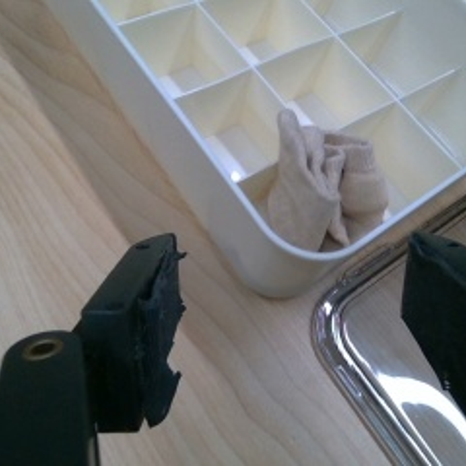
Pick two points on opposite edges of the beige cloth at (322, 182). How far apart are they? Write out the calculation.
True size ≈ 5.1 cm
Edges: (279, 176), (384, 192)
Apparent size = √((384 − 279)² + (192 − 176)²) = 106 px
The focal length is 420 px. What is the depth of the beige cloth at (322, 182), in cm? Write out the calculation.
Distance = focal length × true size / apparent size = 420 × 5.1 / 106 = 20.2 cm
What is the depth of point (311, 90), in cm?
28.9
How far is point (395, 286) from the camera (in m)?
0.24
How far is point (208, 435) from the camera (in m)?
0.20
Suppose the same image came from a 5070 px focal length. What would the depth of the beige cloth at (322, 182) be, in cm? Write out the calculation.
Distance = focal length × true size / apparent size = 5070 × 5.1 / 106 = 243.9 cm
